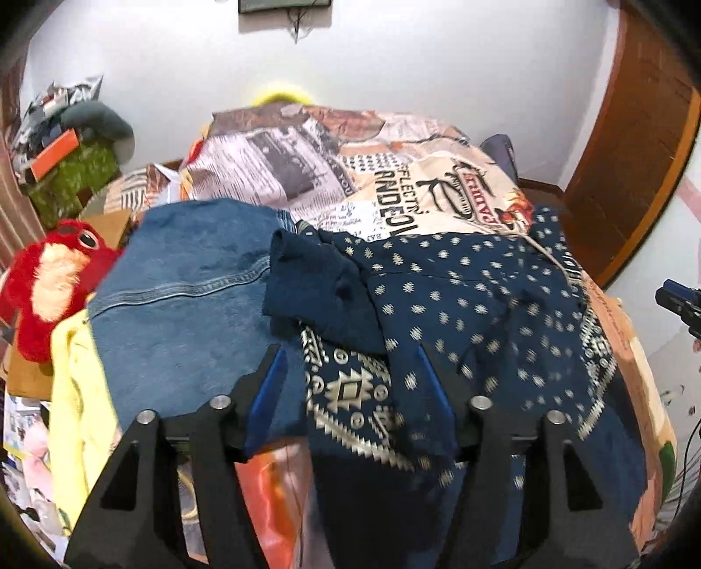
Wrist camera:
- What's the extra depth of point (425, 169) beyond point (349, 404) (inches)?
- The camera's distance to point (425, 169) is greater than its distance to point (349, 404) by 11.7 in.
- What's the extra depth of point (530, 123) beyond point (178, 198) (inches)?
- The camera's distance to point (530, 123) is greater than its distance to point (178, 198) by 32.9 in.
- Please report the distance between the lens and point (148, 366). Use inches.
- Point (148, 366) appears at a camera distance of 6.1 in.
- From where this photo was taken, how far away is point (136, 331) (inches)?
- From where the picture was taken, point (136, 331) is about 6.4 in away.
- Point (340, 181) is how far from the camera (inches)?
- The estimated depth of point (340, 181) from the camera is 19.0 in.
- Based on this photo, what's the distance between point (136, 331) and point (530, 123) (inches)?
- The Euclidean distance from point (136, 331) to point (530, 123) measures 79.3 in.
